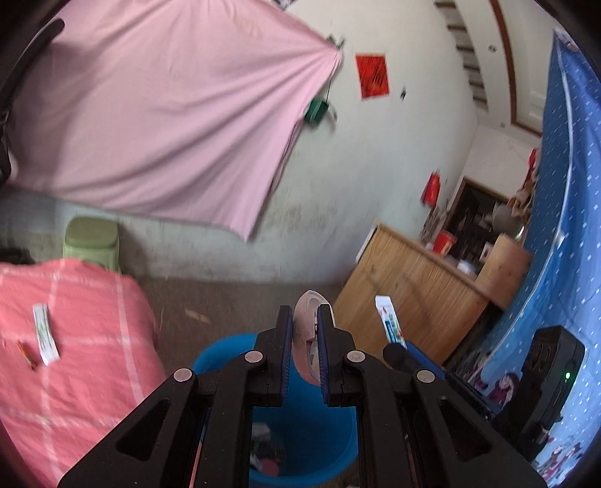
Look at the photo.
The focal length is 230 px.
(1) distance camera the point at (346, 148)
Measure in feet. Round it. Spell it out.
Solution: four feet
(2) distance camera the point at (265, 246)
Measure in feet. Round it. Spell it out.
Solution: four feet
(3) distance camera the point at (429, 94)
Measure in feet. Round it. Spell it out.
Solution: five feet
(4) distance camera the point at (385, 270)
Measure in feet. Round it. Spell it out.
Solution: two feet
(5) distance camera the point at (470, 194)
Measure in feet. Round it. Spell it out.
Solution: ten feet
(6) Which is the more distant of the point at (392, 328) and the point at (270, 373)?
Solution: the point at (392, 328)
